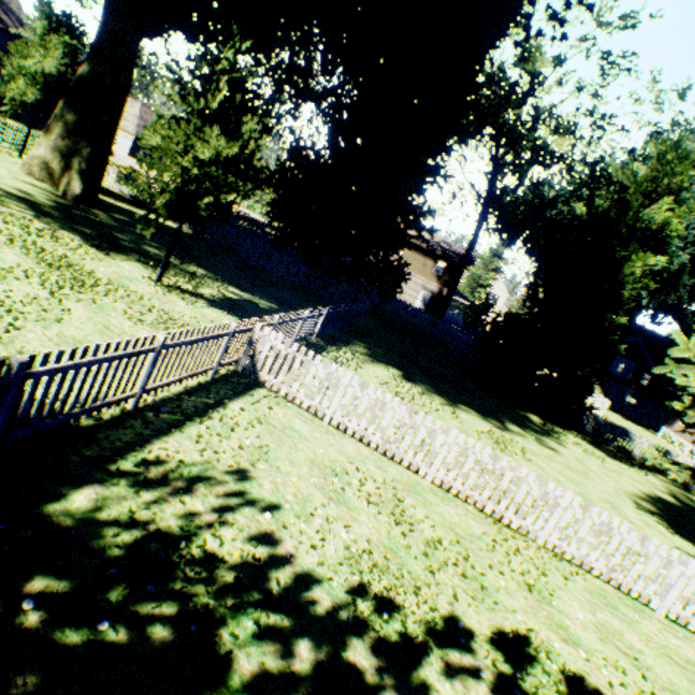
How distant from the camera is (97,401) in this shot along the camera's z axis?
6.60 meters

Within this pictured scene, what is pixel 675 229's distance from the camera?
907 inches

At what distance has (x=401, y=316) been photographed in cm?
3868

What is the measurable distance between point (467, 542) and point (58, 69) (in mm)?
27523

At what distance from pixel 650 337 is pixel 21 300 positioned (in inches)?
2722

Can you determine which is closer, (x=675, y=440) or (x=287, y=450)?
(x=287, y=450)

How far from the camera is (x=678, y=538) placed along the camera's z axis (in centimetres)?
1539

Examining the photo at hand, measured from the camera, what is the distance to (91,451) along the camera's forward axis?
6.14 meters

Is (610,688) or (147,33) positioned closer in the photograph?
(610,688)

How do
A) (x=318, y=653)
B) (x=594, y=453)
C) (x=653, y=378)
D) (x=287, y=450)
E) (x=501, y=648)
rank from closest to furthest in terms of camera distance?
(x=318, y=653) < (x=501, y=648) < (x=287, y=450) < (x=594, y=453) < (x=653, y=378)

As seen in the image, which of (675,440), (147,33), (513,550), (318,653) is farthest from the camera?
(675,440)

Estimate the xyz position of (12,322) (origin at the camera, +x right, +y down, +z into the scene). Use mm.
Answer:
(-5781, -448, 8021)

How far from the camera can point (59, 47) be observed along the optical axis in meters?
21.3

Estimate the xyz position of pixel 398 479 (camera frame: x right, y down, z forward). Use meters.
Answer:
(1.03, 2.64, 9.71)

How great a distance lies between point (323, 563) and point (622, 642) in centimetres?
546

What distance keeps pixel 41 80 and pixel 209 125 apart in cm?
1568

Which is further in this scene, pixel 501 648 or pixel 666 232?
pixel 666 232

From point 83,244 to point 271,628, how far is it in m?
13.5

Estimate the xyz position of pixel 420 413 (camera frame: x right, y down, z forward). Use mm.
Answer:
(1541, 1368, 10070)

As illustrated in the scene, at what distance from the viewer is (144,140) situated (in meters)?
55.6

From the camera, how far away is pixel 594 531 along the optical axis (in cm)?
963

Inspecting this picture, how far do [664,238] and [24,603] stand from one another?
93.2 ft

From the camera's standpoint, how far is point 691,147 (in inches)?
924
